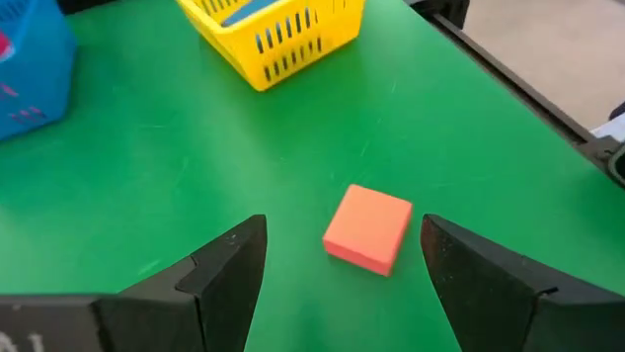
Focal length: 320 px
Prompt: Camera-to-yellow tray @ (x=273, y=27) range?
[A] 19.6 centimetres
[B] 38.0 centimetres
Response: A

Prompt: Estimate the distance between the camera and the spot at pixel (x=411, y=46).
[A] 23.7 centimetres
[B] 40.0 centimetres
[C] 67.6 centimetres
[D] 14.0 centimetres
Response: A

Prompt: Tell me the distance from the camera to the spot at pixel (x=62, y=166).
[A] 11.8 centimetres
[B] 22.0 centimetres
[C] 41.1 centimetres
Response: B

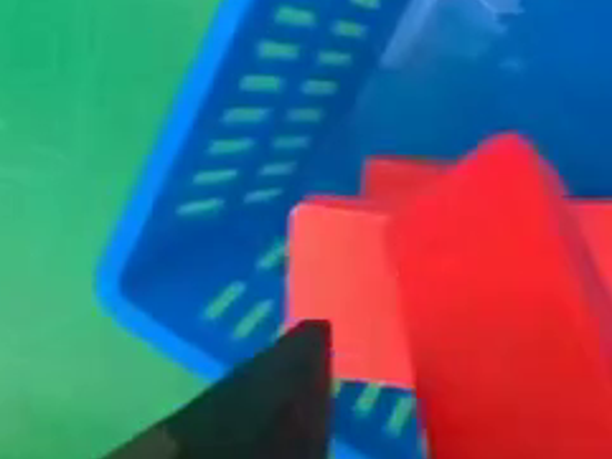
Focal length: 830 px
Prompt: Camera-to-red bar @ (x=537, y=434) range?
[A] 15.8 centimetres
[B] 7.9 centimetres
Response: B

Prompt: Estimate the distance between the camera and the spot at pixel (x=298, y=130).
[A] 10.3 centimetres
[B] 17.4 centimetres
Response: B

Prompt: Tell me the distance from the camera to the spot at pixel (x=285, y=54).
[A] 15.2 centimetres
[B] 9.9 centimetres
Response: A

